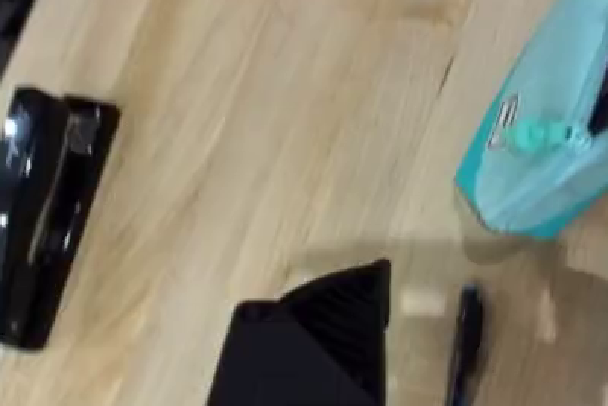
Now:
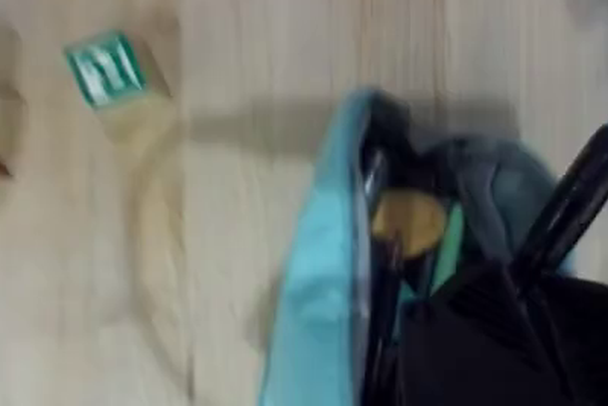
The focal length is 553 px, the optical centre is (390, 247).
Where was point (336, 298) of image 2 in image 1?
out of view
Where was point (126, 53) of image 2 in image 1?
out of view
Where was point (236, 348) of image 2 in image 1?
[487, 61]
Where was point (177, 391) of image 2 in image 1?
[434, 77]
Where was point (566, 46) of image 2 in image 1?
out of view
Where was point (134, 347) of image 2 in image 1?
[416, 38]
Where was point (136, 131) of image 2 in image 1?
out of view
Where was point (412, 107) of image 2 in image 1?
out of view
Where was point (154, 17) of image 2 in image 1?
out of view
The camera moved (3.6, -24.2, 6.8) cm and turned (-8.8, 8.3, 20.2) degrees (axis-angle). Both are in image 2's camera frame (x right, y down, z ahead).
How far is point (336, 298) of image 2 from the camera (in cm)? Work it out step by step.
In image 1: out of view, so can't triangulate
Depth by eye ≈ 20.1 cm
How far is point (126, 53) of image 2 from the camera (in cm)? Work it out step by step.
In image 1: out of view, so can't triangulate
Depth by eye ≈ 25.4 cm
